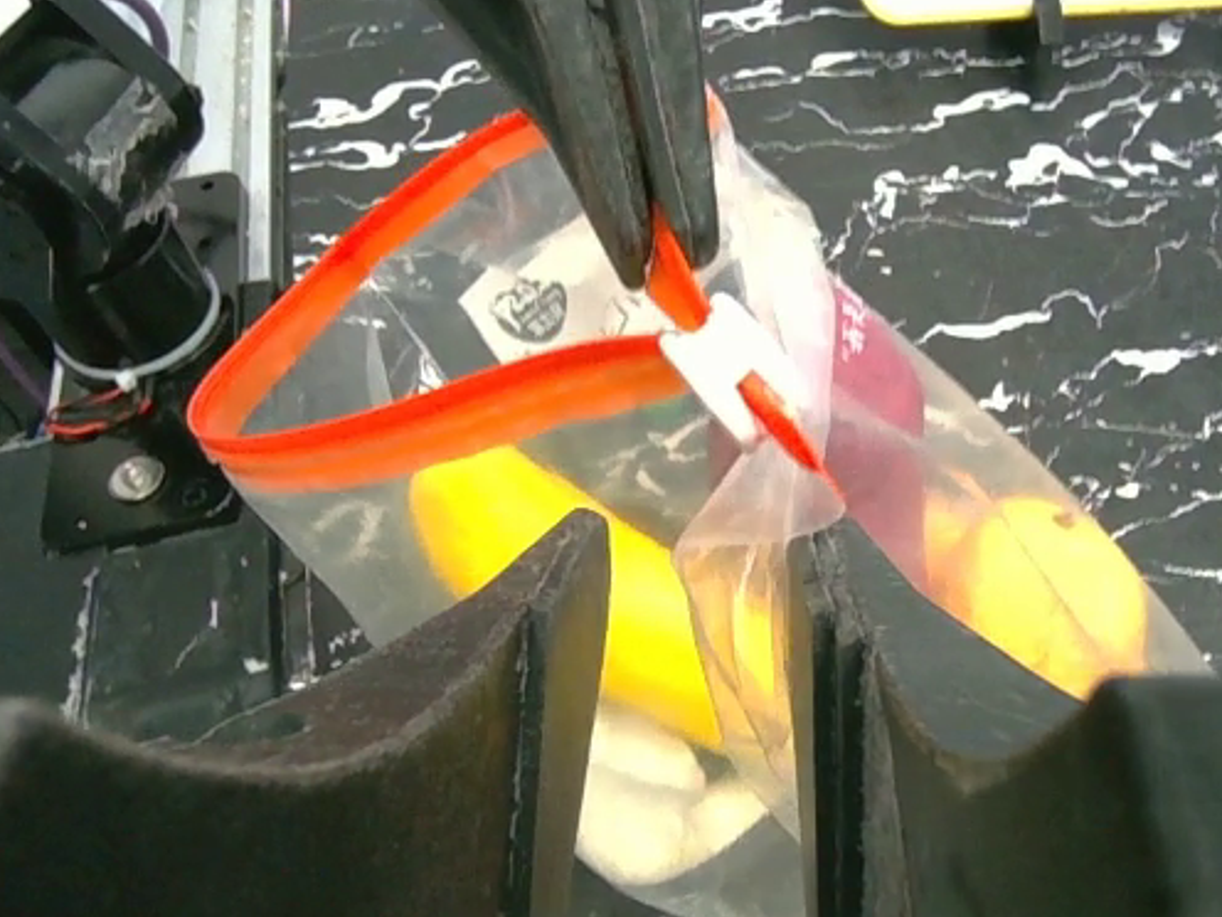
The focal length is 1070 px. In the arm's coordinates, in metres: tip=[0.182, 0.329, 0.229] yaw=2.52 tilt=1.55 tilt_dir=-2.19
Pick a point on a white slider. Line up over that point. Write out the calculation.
White slider: pixel (728, 351)
Going straight down, the gripper lands at: (727, 915)
Error right in the picture: about 0.005 m
Error up in the picture: about 0.010 m
Picture right, in the arm's axes = (cos(yaw), sin(yaw)) = (cos(2.52), sin(2.52)) = (-0.813, 0.582)
Picture up, in the arm's axes = (-sin(yaw), cos(yaw)) = (-0.582, -0.813)
Move = error right * picture right + error up * picture up = 0.005 * (-0.813, 0.582) + 0.010 * (-0.582, -0.813) = (-0.010, -0.005) m
Target = tip + move = (0.182, 0.329) + (-0.010, -0.005) = (0.172, 0.324) m
Distance to move = sqrt((-0.010)^2 + (-0.005)^2) = 0.011 m
Already lined up (within 0.02 m)? 0.011 < 0.02, so yes
